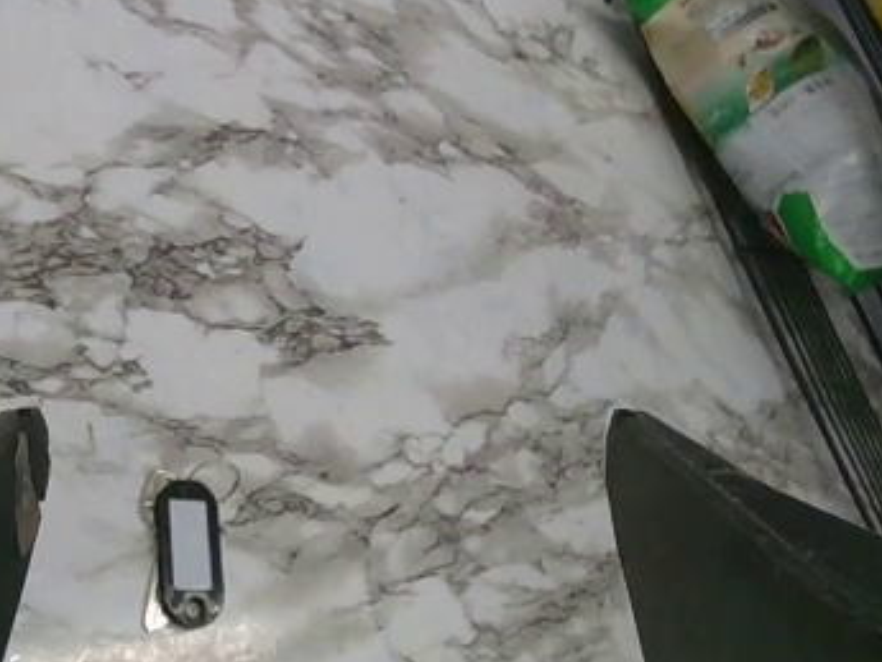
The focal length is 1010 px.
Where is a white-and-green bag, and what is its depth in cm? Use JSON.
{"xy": [783, 131], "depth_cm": 65.4}
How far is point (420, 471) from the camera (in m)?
0.415
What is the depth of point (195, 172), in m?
0.405
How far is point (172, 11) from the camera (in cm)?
43.7
